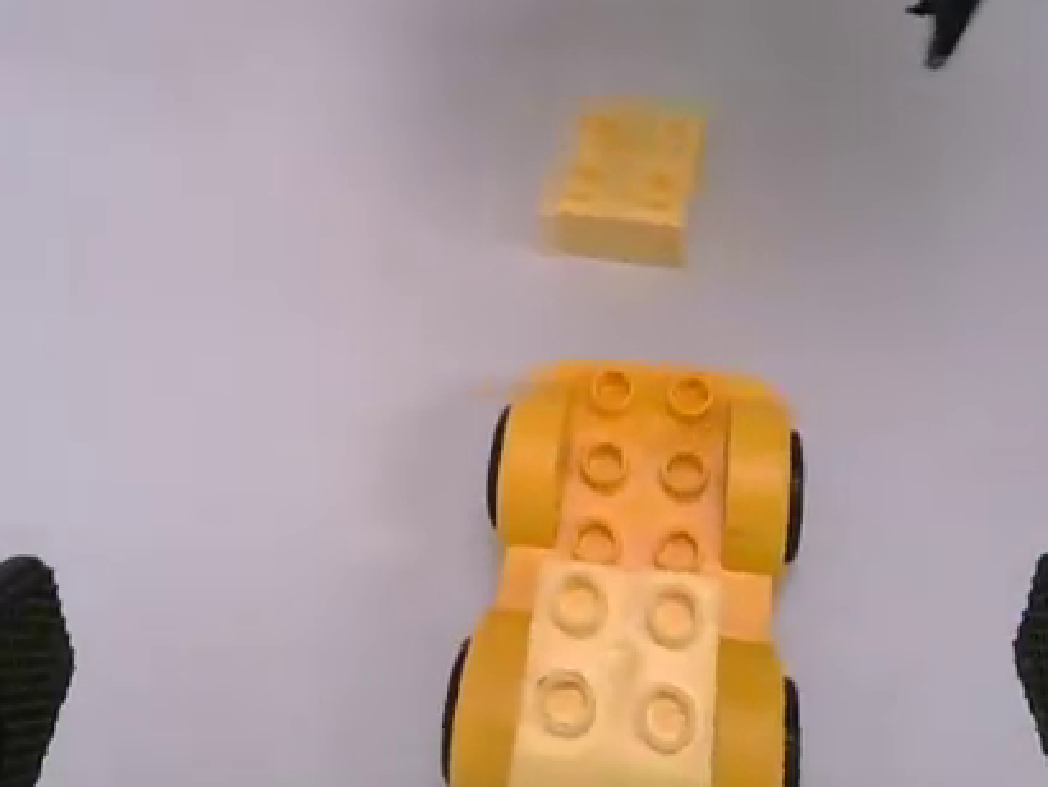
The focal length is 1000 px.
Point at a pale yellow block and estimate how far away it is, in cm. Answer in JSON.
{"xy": [614, 729], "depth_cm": 15.9}
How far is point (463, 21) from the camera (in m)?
0.30
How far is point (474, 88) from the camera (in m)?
0.29
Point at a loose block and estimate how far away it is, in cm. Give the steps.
Pixel: (624, 180)
Edge pixels: (557, 168), (693, 193)
Span in pixels = √((693 − 557)² + (193 − 168)²) = 138 px
Real span ≈ 3.5 cm
Distance from the camera = focal length × real span / span in pixels = 1000 × 3.5 / 138 = 25.4 cm
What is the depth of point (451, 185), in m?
0.27
